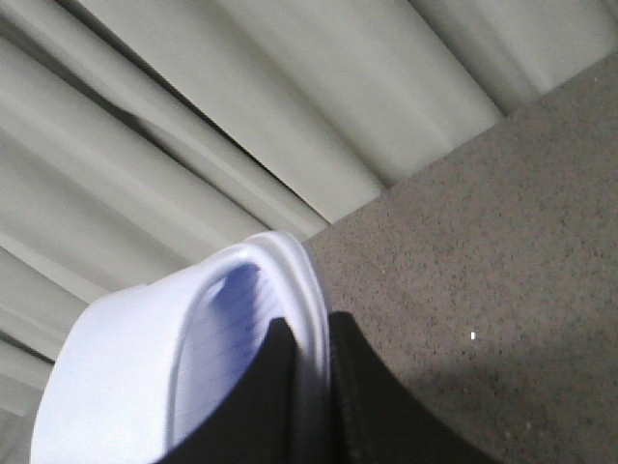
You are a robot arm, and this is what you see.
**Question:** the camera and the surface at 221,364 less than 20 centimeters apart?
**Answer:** Yep

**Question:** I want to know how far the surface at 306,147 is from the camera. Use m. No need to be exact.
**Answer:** Around 0.59 meters

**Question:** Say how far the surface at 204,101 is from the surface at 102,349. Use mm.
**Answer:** Around 447 millimeters

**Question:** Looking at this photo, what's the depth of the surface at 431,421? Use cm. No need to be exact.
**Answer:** Around 7 centimeters

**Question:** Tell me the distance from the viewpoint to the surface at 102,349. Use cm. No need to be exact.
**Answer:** Around 15 centimeters

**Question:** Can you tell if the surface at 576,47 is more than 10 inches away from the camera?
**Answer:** Yep

